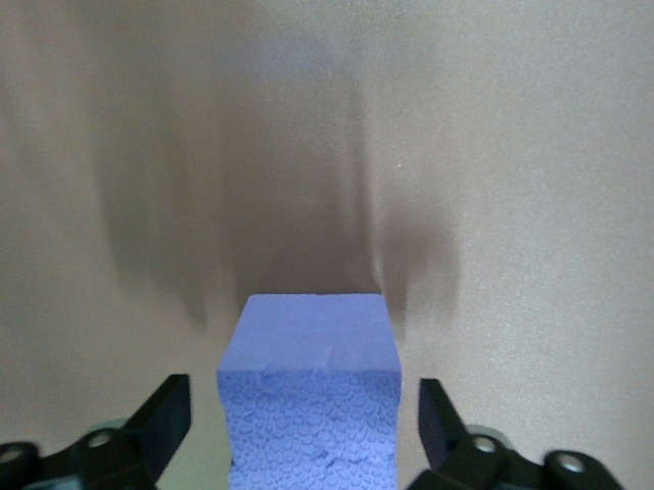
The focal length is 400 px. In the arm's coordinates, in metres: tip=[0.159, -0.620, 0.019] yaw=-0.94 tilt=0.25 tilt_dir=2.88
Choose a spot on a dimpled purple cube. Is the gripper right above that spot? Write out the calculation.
Dimpled purple cube: pixel (310, 408)
Where the gripper would land: (305, 398)
Error right in the picture ≈ 0.013 m
Error up in the picture ≈ 0.024 m, ignoring height (the point only appears below the landing spot because of the viewpoint)
Picture right, in the arm's axes = (cos(yaw), sin(yaw)) = (cos(-0.94), sin(-0.94)) = (0.590, -0.808)
Picture up, in the arm's axes = (-sin(yaw), cos(yaw)) = (0.808, 0.590)
Move = error right · picture right + error up · picture up = 0.013 · (0.590, -0.808) + 0.024 · (0.808, 0.590) = (0.027, 0.004) m
New position = tip + move = (0.159, -0.620) + (0.027, 0.004) = (0.186, -0.616) m
Length of the move = √(0.027² + 0.004²) = 0.027 m
Lined up (within 0.02 m)? 0.027 ≥ 0.02, so no
